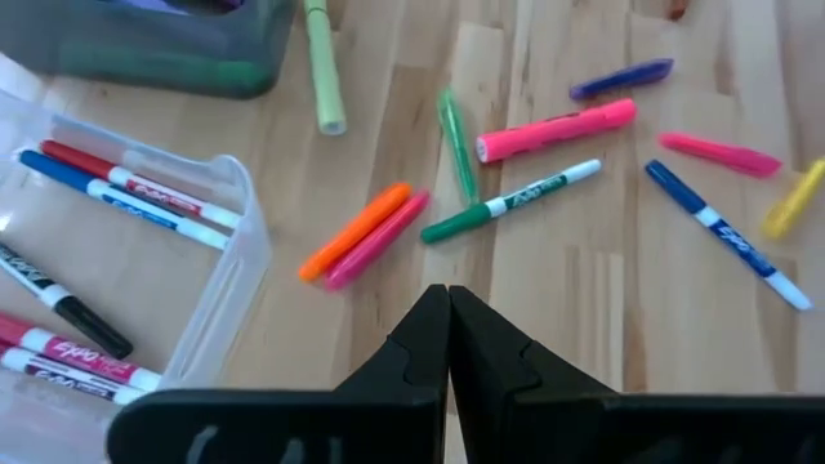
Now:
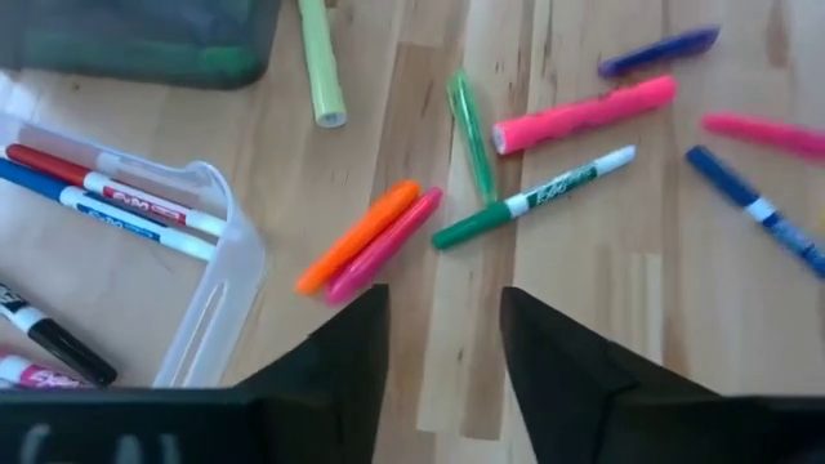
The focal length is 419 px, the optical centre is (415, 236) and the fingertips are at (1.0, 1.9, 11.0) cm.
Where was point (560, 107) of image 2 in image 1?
[535, 124]
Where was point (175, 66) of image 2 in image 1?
[195, 77]
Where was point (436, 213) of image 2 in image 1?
[424, 212]
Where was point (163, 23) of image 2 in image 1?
[184, 40]
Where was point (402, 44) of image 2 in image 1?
[398, 66]
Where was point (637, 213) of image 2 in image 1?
[602, 217]
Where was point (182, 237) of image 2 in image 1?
[197, 227]
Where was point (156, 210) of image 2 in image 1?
[174, 202]
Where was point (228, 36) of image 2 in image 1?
[243, 53]
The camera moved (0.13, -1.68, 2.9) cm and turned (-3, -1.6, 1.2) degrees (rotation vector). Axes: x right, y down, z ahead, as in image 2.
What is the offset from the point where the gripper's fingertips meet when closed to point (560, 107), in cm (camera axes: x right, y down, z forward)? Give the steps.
Match in image 1: (535, 124)
Lens distortion: small
Without the rotation = (535, 124) rotated by (3, 1.6, -1.2) degrees = (547, 96)
Disparity in x = 547 - 560 = -13 px
Pixels from centre = 547 - 415 = 132 px
Depth = (focal length * move right - pixels from centre * move ahead) / disparity = (419 * 0.13 - 132 * 2.9) / (-13) = (54.47 - 382.8) / (-13) = -328.33 / (-13) = 25.3 cm
Right of the camera = (x - centre x) * depth / focal length = (560 - 415) * 25.3 / 419 = 8.8 cm
Down from the camera = (y - centre y) * depth / focal length = (107 - 236) * 25.3 / 419 = -7.8 cm
Offset = (right, down, depth) - fingertips = (8.8, -7.8, 25.3) - (1.0, 1.9, 11.0) = (7.8, -9.7, 14.3) cm
Would the fingertips close on that exact spot? no
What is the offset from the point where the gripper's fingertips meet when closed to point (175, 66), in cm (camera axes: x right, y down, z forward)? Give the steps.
Match in image 1: (195, 77)
Lens distortion: small
Without the rotation = (195, 77) rotated by (3, 1.6, -1.2) degrees = (202, 58)
Disparity in x = 202 - 175 = 27 px
Pixels from centre = 202 - 415 = -213 px
Depth = (focal length * move right - pixels from centre * move ahead) / disparity = (419 * 0.13 - (-213) * 2.9) / 27 = (54.47 - (-617.7)) / 27 = 672.17 / 27 = 24.9 cm
Right of the camera: about -14.4 cm
Down from the camera: about -10.3 cm
Offset = (right, down, depth) - fingertips = (-14.4, -10.3, 24.9) - (1.0, 1.9, 11.0) = (-15.4, -12.2, 13.9) cm
Would the fingertips close on that exact spot? no
